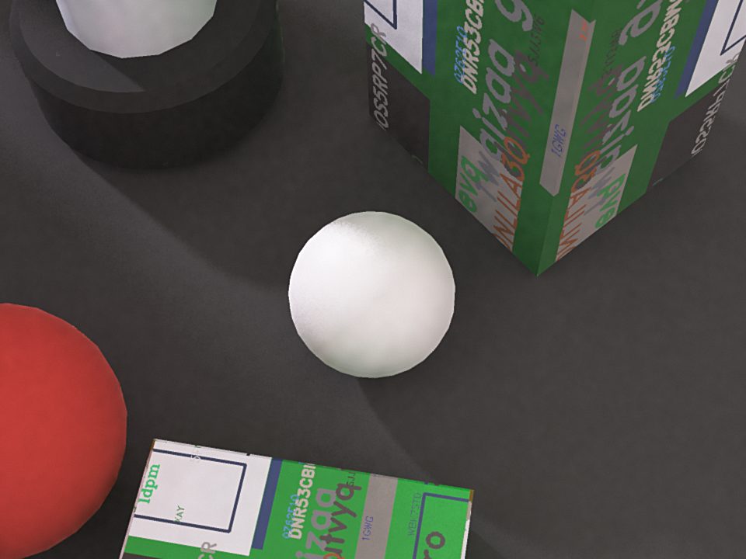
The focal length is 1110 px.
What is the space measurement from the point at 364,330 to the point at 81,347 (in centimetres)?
6.6

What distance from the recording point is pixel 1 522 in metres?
0.24

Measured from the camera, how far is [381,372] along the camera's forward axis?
0.28 metres

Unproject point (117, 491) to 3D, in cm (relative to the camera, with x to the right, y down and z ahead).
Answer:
(-6.6, 5.4, 28.6)

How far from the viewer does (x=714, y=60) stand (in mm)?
285

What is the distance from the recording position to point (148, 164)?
12.91 inches

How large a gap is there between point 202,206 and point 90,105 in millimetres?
44

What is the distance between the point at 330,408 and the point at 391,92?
0.09 meters

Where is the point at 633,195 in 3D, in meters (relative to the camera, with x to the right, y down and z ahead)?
(0.075, -0.024, 0.319)

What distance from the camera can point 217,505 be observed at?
0.831 feet

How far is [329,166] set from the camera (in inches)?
13.13

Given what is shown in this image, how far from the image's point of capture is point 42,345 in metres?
0.25

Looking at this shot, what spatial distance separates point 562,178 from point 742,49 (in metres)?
0.12

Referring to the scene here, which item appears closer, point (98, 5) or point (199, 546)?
point (199, 546)

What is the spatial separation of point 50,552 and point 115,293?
0.243ft

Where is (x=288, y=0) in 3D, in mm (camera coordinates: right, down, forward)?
(-28, -92, 366)

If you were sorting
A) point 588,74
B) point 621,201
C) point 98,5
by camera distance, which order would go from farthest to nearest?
point 621,201 > point 98,5 > point 588,74

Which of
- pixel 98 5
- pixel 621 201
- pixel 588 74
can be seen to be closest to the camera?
pixel 588 74

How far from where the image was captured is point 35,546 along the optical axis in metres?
0.25

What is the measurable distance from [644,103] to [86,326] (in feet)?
0.53

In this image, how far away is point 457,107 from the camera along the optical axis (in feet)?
0.95

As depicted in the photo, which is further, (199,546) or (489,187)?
(489,187)
